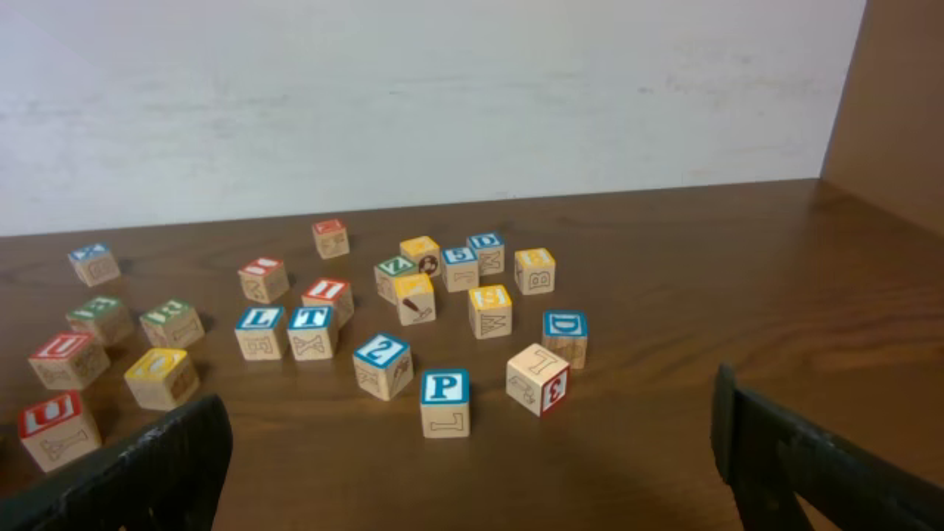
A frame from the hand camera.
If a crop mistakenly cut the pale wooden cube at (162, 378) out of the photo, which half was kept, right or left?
right
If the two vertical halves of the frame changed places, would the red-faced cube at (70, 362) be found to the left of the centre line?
no
